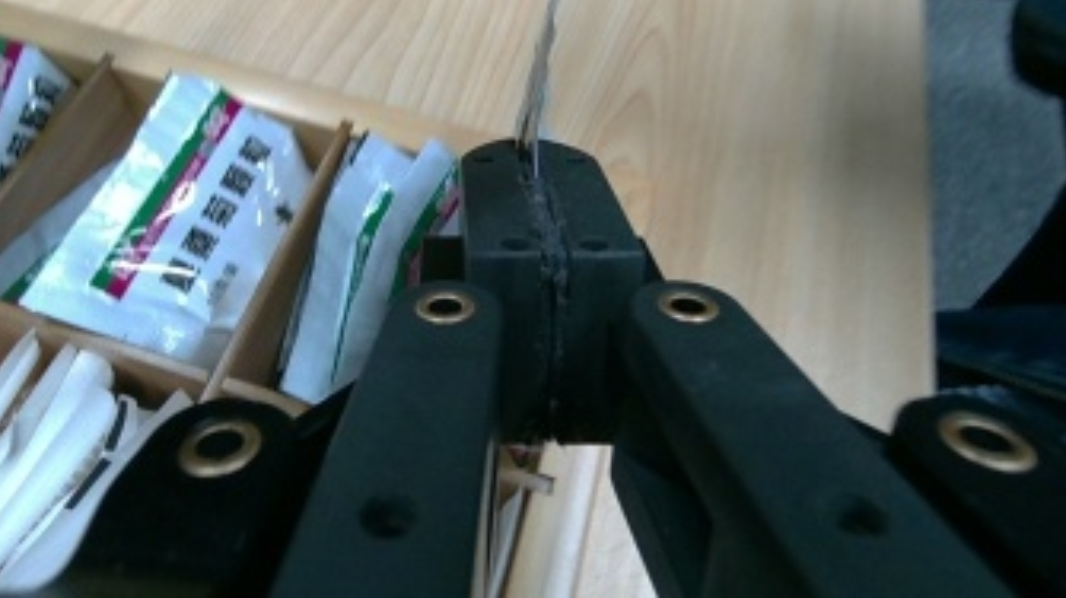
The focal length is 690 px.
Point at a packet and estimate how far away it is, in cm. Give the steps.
Pixel: (157, 262)
Edges: (115, 335), (251, 112)
Apparent size = sqrt((251 - 115)**2 + (335 - 112)**2) = 261 px
Actual size ~ 6.3 cm
Depth = focal length * actual size / apparent size = 690 * 6.3 / 261 = 16.7 cm
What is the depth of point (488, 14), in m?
0.309
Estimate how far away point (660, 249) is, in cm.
25.1
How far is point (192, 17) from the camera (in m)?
0.298
